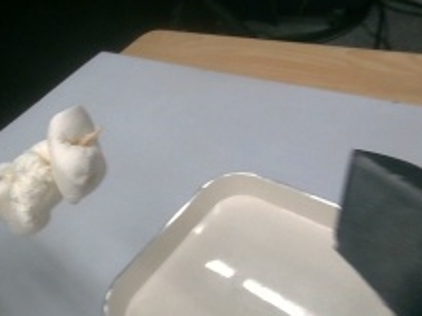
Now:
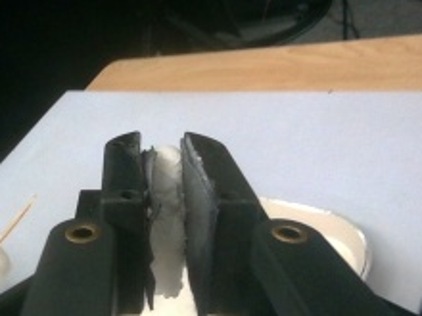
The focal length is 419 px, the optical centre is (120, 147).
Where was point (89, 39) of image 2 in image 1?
[120, 2]
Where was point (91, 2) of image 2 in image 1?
out of view
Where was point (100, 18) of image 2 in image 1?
out of view
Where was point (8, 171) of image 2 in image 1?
[33, 121]
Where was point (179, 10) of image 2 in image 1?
out of view
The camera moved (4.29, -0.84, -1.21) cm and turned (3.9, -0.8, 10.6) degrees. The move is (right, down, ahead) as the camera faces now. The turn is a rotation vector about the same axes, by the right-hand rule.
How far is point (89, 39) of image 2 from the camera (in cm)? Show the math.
In image 1: (120, 2)
Lens distortion: small
Without the rotation = (120, 2) rotated by (-3.9, 0.8, -10.6) degrees = (102, 35)
Disparity in x = 102 - 89 = 13 px
Pixels from centre = 102 - 120 = -18 px
Depth = (focal length * move right - pixels from centre * move ahead) / disparity = (419 * 4.29 - (-18) * (-1.21)) / 13 = (1797.51 - 21.78) / 13 = 1775.73 / 13 = 136.6 cm
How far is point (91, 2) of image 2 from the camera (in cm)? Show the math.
In image 1: out of view, so can't triangulate
Depth: about 136.9 cm
